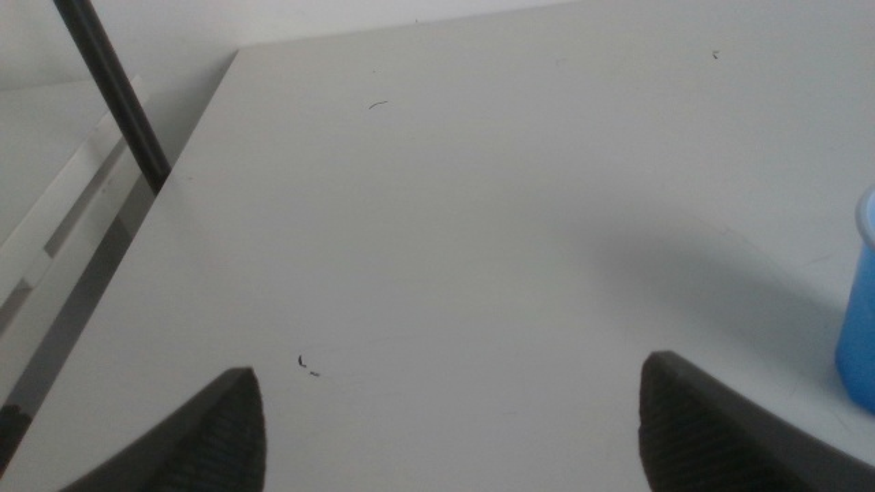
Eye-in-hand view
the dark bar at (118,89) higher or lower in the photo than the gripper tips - Higher.
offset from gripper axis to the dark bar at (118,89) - Left: 212 millimeters; up: 23 millimeters.
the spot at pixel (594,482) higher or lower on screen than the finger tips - Lower.
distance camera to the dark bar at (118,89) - 407 millimeters.
